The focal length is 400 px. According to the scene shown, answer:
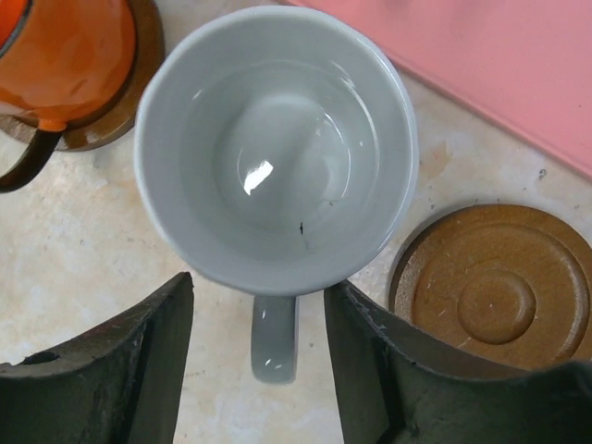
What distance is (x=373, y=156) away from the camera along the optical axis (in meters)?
0.133

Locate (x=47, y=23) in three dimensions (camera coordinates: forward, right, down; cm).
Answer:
(12.8, -8.4, -6.7)

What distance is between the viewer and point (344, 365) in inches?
4.37

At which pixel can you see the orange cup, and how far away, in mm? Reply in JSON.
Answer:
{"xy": [17, 47], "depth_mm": 122}

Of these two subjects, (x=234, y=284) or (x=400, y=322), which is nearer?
(x=400, y=322)

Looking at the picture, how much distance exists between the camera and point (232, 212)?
147mm

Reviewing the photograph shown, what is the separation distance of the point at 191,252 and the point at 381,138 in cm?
6.9

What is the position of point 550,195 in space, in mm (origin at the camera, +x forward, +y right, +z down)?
(220, 135, -14)

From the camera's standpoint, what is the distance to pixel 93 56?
0.534 feet

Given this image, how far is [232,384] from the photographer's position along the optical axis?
0.748ft

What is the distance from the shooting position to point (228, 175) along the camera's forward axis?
14.6 cm

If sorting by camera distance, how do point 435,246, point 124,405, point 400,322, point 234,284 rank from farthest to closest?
1. point 435,246
2. point 234,284
3. point 400,322
4. point 124,405

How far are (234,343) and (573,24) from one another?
0.801 ft

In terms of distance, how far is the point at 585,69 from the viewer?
21.2 centimetres

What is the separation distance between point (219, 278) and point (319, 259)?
32 mm

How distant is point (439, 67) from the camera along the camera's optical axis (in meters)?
0.211

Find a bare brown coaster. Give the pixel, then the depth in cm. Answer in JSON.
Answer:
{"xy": [499, 288], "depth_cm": 21.8}

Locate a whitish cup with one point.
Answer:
(275,149)

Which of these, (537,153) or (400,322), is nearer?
(400,322)
